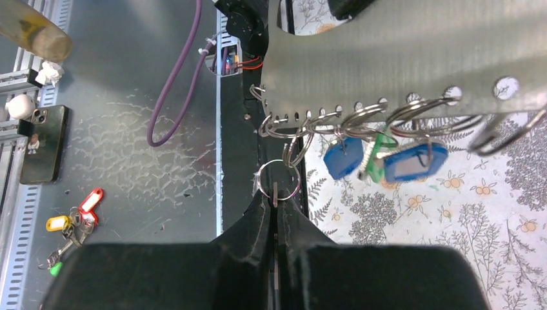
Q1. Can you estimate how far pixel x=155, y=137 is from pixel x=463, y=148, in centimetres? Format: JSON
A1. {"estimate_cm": 47.2}

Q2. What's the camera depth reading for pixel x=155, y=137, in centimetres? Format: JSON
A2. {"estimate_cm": 47.5}

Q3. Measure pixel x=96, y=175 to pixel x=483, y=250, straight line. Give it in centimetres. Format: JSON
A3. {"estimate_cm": 59.1}

